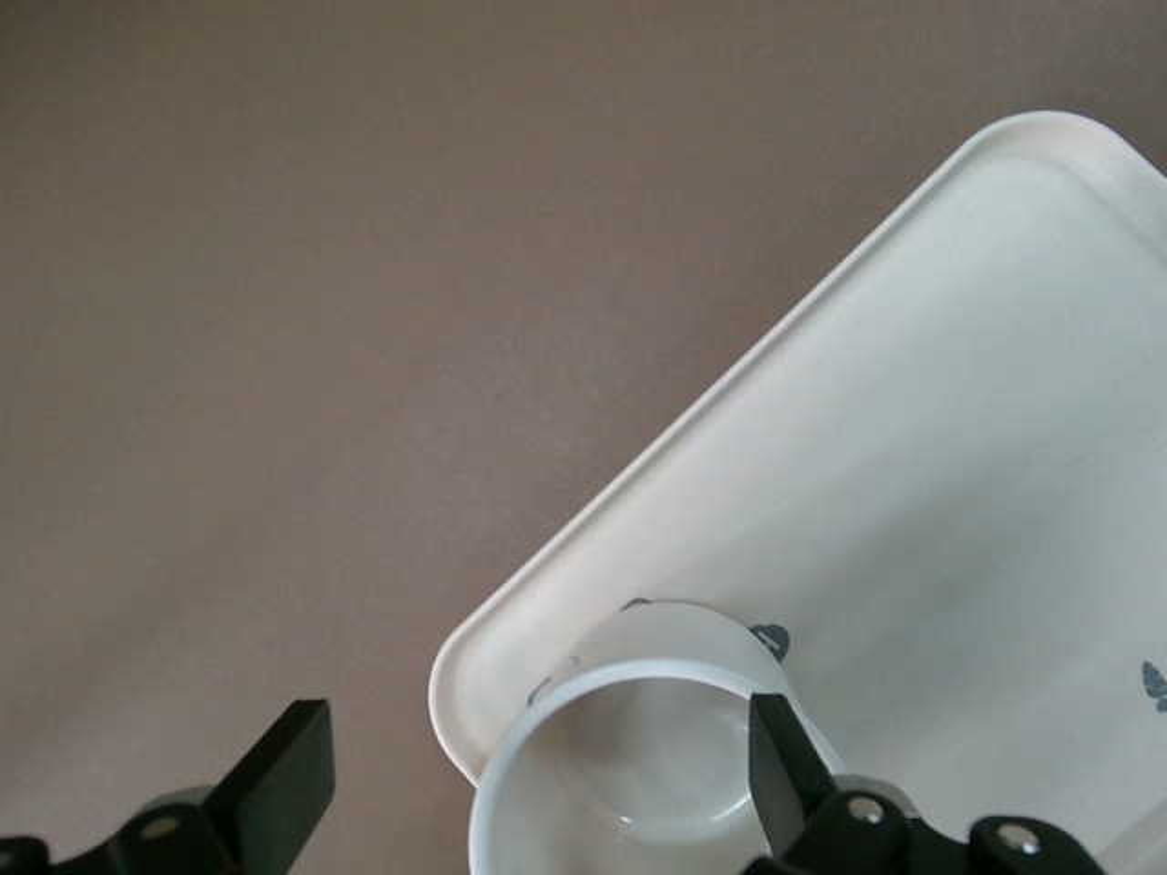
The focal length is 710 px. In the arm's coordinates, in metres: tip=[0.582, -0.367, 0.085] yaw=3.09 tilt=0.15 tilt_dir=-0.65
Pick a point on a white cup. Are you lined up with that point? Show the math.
White cup: at (629, 777)
Spot straight below the gripper: (549, 704)
Gap right in the picture ≈ 0.013 m
Gap up in the picture ≈ -0.055 m
Picture right, in the arm's axes = (cos(yaw), sin(yaw)) = (cos(3.09), sin(3.09)) = (-0.999, 0.052)
Picture up, in the arm's axes = (-sin(yaw), cos(yaw)) = (-0.052, -0.999)
Move = gap right × picture right + gap up × picture up = 0.013 × (-0.999, 0.052) + (-0.055) × (-0.052, -0.999) = (-0.010, 0.056) m
New position = tip + move = (0.582, -0.367) + (-0.010, 0.056) = (0.572, -0.311) m
Length of the move = √((-0.010)² + 0.056²) = 0.057 m
Lined up (within 0.02 m)? 0.057 ≥ 0.02, so no
